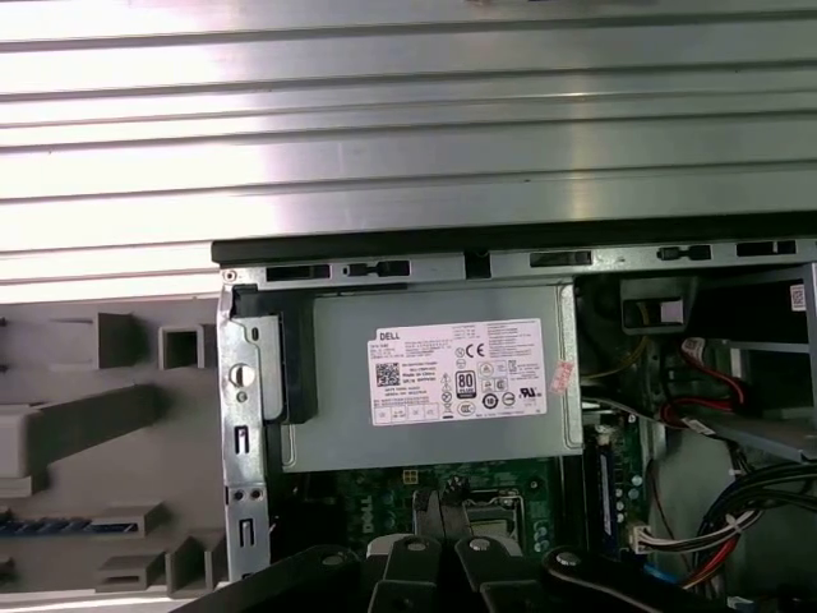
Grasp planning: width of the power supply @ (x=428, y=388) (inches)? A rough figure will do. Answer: Just about 4 inches.
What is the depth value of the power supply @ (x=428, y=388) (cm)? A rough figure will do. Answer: 22 centimeters.
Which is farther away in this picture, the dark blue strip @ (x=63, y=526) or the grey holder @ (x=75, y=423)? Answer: The dark blue strip is further.
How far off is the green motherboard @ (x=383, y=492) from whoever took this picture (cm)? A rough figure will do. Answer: The depth is 36 centimeters.
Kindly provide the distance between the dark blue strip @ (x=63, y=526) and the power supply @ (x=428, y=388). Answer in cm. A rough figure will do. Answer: Approximately 30 centimeters.
